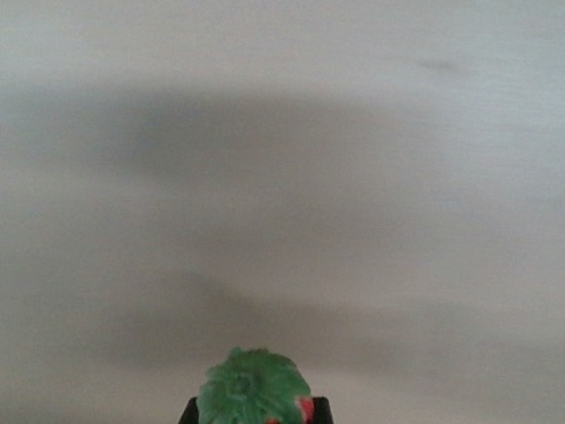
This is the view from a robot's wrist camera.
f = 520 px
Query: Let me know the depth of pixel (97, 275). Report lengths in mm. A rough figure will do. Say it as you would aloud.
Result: two hundred twenty-four millimetres
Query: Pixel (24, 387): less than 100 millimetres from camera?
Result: no
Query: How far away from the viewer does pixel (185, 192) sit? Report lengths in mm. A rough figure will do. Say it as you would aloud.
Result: two hundred twelve millimetres
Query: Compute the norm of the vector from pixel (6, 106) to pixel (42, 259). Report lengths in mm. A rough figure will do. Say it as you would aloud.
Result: sixty-five millimetres
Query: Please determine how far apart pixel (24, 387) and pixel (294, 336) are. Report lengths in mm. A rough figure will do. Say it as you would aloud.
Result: one hundred thirty-two millimetres
